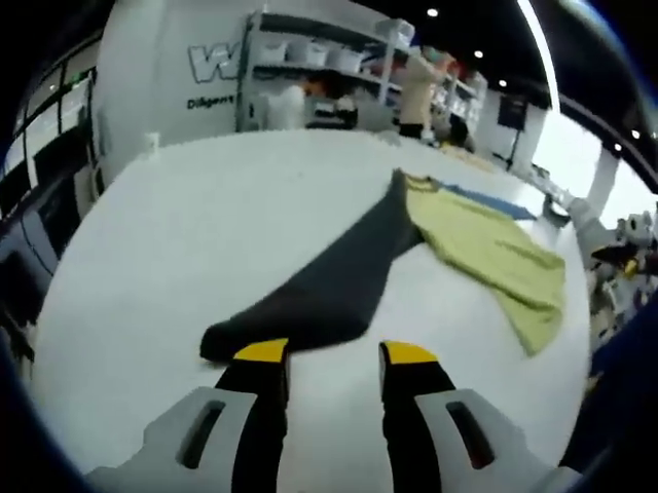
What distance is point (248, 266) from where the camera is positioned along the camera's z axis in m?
0.21

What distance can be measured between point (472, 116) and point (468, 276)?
194.99 inches

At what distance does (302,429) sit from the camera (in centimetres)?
10.2

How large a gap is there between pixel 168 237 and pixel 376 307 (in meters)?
0.26

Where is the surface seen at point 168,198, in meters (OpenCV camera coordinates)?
(-0.294, -0.086, 0.298)

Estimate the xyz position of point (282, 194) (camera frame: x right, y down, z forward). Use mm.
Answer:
(-84, -85, 338)

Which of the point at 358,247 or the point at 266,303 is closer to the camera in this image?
the point at 266,303

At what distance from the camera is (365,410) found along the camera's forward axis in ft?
0.38

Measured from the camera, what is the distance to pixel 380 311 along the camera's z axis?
186mm

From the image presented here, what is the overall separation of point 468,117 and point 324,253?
4.86m

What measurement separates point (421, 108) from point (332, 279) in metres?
1.65

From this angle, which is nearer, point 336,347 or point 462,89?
point 336,347

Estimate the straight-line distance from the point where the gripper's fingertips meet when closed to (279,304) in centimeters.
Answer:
5.6

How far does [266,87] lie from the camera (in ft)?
6.23

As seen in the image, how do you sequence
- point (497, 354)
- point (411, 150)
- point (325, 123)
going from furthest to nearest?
1. point (325, 123)
2. point (411, 150)
3. point (497, 354)

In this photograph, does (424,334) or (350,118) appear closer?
(424,334)

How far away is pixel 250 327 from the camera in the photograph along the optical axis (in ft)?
0.47

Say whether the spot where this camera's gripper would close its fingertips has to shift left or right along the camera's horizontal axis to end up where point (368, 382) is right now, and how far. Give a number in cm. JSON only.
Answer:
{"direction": "right", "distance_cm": 2.7}

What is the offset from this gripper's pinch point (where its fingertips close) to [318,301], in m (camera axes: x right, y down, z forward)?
(-0.011, -0.007, 0.048)

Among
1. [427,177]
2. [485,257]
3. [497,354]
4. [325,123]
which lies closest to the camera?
[497,354]

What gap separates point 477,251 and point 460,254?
56 millimetres

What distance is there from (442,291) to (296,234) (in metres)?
0.18

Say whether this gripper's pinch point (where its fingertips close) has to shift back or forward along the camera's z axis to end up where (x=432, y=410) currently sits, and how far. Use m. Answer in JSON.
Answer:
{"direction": "back", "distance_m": 0.076}

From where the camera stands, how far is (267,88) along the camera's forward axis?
1.91m

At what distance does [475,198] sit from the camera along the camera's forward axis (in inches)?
18.75

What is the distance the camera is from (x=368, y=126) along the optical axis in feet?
6.93

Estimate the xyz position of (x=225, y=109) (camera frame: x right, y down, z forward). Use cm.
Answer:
(-119.7, -152.1, 183.8)
